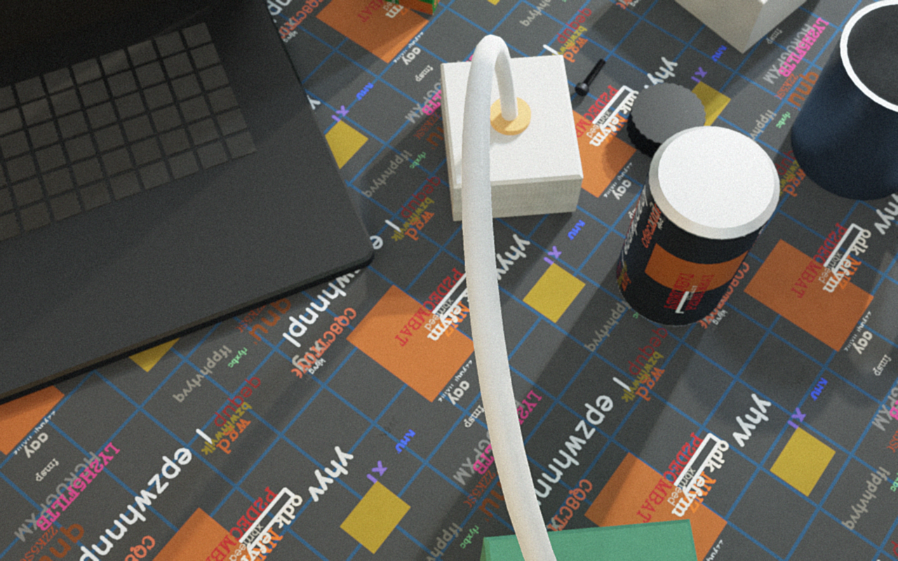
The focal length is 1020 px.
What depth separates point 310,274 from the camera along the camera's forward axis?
61.7 centimetres

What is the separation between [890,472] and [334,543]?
314mm

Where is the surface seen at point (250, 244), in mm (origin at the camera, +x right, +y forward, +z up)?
(-121, 625, 22)

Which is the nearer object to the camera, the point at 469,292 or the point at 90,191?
the point at 469,292

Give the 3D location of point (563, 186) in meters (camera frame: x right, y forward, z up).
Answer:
(0.069, 0.617, 0.056)

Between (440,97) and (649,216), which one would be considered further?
(440,97)

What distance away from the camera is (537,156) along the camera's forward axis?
24.17 inches

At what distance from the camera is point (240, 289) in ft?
2.01

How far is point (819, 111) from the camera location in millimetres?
620

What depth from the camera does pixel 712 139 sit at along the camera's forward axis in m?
0.53

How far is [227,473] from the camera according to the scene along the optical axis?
1.894 ft

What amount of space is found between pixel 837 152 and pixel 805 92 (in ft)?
0.27

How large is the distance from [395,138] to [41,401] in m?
0.27

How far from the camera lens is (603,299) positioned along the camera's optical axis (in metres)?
0.62

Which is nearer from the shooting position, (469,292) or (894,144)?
(469,292)

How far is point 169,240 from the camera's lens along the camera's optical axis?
0.63 m

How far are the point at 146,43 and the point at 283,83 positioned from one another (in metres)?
0.10
